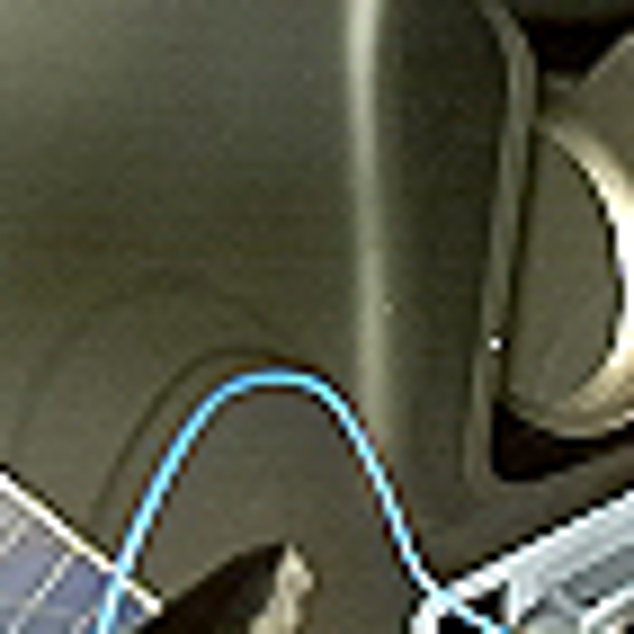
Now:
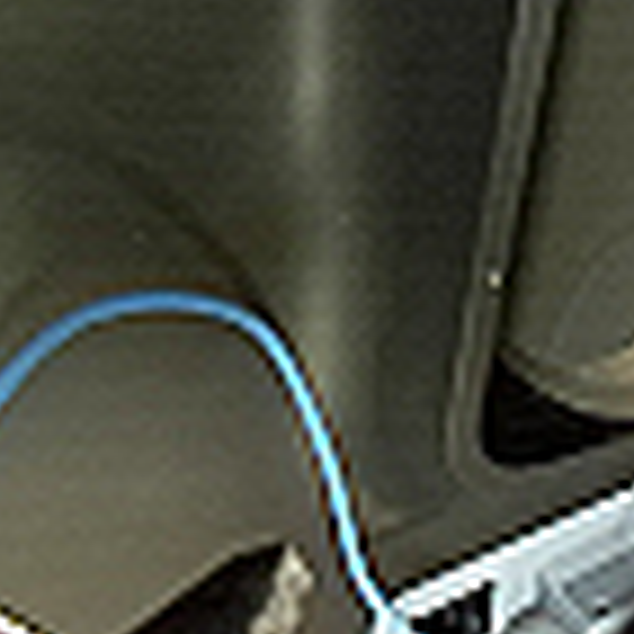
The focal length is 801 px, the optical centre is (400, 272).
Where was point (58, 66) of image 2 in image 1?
[207, 227]
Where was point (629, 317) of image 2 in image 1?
[585, 370]
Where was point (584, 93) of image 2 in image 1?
[547, 223]
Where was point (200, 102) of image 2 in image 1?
[292, 240]
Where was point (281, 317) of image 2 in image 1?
[343, 382]
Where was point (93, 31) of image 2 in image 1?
[228, 202]
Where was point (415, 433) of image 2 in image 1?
[440, 460]
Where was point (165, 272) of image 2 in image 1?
[268, 354]
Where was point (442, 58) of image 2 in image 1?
[451, 203]
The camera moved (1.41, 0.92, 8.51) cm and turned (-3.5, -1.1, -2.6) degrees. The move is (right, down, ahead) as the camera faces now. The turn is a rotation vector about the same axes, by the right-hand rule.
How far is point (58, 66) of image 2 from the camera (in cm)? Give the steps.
Match in image 1: (207, 227)
Lens distortion: small
Corrected for the turn = (207, 227) rotated by (3.5, 1.1, 2.6) degrees = (226, 170)
Shift in x = 226 - 58 = 168 px
Pixels from centre = 226 - 400 = -174 px
Depth = (focal length · move right - pixels from centre · move ahead) / shift = (801 · 1.41 - (-174) · 8.51) / 168 = (1129.41 - (-1480.74)) / 168 = 2610.15 / 168 = 15.5 cm
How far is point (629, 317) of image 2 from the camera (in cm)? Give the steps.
Match in image 1: (585, 370)
Lens distortion: small
Corrected for the turn = (585, 370) rotated by (3.5, 1.1, 2.6) degrees = (597, 330)
Shift in x = 597 - 629 = -32 px
Pixels from centre = 597 - 400 = 197 px
Depth = (focal length · move right - pixels from centre · move ahead) / shift = (801 · 1.41 - 197 · 8.51) / (-32) = (1129.41 - 1676.47) / (-32) = -547.06 / (-32) = 17.1 cm
